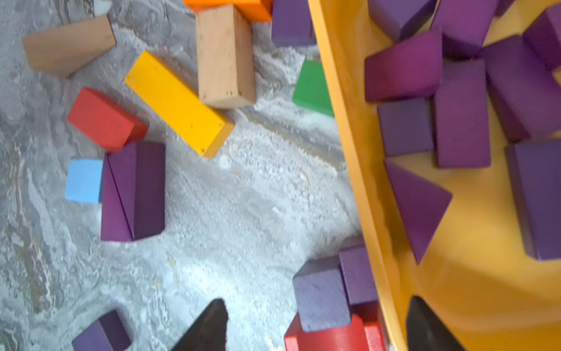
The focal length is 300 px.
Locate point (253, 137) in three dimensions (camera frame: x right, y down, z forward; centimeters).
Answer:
(-1.9, -2.7, 22.3)

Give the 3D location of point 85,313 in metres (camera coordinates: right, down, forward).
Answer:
(-0.155, 0.102, 0.269)

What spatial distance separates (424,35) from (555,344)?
0.17 meters

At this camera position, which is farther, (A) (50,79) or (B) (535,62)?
(A) (50,79)

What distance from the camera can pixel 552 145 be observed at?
14.6 cm

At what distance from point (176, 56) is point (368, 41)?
15.4 cm

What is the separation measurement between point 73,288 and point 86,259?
0.081ft

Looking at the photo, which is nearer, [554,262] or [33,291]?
[554,262]

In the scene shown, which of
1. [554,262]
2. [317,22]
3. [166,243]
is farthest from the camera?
[166,243]

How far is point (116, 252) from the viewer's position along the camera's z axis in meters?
0.26

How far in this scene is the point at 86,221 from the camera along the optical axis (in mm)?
271

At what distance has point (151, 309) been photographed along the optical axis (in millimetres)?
250

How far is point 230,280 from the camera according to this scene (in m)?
0.23

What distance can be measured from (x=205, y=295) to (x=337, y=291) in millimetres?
109

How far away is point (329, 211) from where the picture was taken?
0.20 m

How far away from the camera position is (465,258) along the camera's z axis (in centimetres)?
17.4

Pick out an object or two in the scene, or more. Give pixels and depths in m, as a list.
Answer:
- storage bin [483, 298]: 0.171 m
- dozen purple bricks [460, 112]: 0.159 m
- red arch [336, 348]: 0.186 m

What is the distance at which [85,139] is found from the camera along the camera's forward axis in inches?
10.68
